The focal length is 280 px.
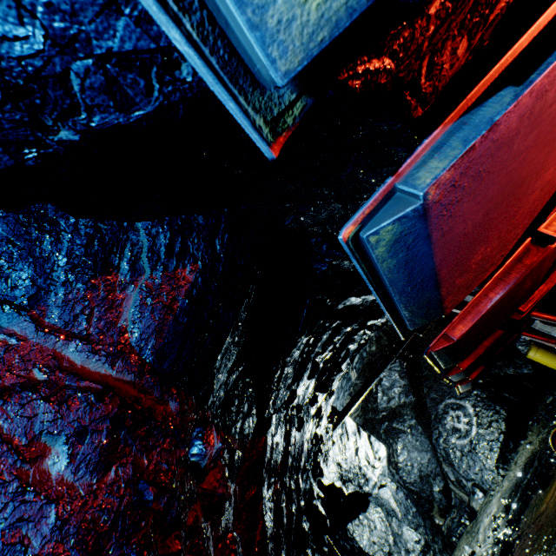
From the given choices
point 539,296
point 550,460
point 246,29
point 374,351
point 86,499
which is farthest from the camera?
point 374,351

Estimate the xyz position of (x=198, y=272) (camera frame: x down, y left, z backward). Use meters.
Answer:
(-0.04, 0.51, -1.77)

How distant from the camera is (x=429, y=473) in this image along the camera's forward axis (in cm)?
1213

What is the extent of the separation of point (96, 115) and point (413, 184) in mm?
1241

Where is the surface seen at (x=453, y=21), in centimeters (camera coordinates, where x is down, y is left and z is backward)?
(-96, -66, -104)

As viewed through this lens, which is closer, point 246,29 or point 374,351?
point 246,29

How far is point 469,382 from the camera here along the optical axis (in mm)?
7039

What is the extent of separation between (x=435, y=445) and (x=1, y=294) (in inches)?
640

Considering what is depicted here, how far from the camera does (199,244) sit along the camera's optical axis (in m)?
1.78

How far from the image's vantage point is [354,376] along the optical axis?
39.1 ft

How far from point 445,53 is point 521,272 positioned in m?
3.17

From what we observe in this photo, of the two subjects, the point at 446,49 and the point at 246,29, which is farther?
the point at 446,49

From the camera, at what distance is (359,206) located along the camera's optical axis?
8.20 feet

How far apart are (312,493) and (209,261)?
6331 mm

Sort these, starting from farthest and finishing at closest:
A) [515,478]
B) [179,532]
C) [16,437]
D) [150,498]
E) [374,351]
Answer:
[374,351], [515,478], [179,532], [150,498], [16,437]

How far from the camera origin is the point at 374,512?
10383mm

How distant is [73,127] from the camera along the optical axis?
2.25 feet

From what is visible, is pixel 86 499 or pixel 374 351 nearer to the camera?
pixel 86 499

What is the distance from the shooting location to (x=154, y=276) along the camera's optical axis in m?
1.60

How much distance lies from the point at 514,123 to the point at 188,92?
1507 millimetres

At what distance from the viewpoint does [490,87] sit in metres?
1.32

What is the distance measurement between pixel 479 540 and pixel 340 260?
11231 millimetres

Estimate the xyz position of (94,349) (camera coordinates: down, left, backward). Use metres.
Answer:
(0.37, 0.95, -1.43)
